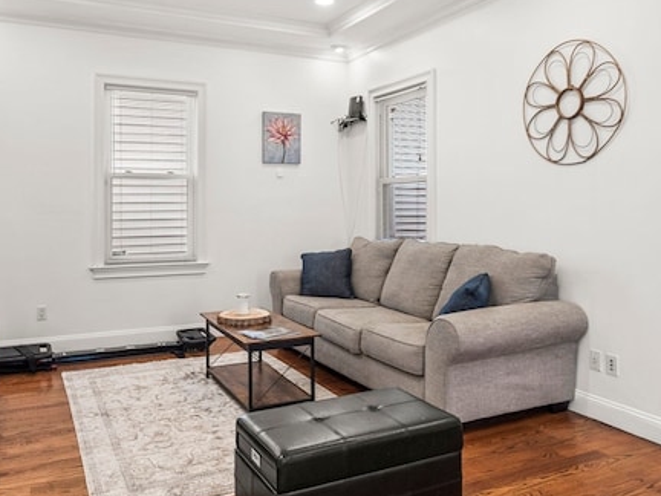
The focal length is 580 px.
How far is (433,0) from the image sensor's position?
432 cm

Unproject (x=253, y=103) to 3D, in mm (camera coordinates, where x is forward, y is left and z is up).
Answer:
(5366, 726, 1357)

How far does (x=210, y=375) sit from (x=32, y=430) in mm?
1223

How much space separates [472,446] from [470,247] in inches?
55.5

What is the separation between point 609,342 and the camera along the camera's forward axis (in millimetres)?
3339

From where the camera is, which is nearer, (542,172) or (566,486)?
(566,486)

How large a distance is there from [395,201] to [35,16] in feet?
11.1

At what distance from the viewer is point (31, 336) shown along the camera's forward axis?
459 cm

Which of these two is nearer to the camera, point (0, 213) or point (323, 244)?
point (0, 213)

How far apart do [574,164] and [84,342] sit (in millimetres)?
3891

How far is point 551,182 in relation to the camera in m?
3.67

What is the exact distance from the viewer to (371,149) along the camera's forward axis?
5.48m

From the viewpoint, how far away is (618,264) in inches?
129

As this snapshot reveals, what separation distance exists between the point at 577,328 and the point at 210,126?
11.2ft

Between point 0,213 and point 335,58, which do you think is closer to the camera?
point 0,213

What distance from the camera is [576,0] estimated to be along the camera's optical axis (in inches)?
136

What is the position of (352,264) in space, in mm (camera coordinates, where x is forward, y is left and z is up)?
(4999, -184, -130)

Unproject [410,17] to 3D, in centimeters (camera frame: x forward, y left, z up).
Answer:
(469, -65, 189)

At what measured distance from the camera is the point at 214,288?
5277mm

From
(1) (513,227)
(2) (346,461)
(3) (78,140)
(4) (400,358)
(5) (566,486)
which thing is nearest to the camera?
(2) (346,461)

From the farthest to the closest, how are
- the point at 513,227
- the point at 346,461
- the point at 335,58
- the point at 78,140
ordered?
the point at 335,58, the point at 78,140, the point at 513,227, the point at 346,461

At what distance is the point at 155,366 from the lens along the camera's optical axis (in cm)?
439

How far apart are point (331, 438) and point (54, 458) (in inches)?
62.6
